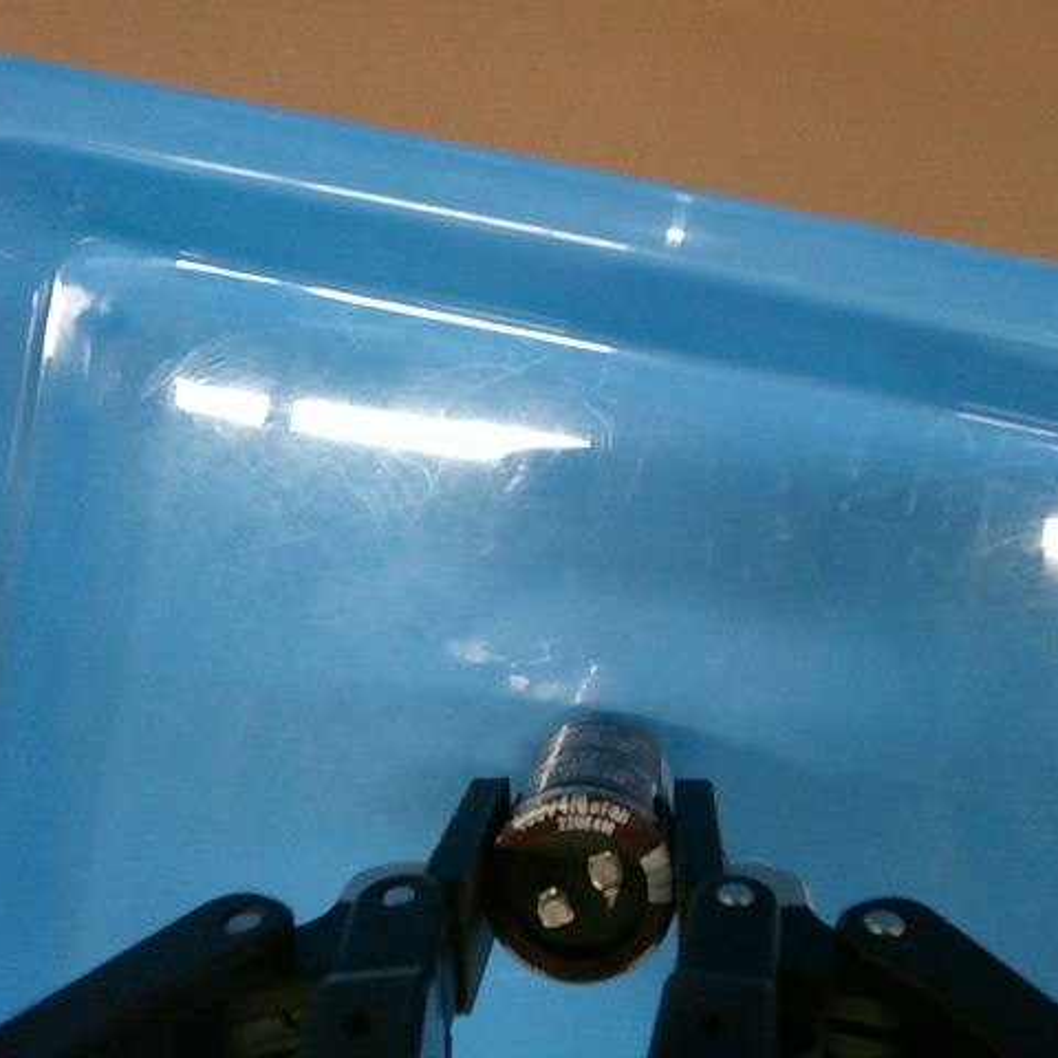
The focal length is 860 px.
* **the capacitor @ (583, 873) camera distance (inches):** 5.2
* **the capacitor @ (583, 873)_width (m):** 0.028
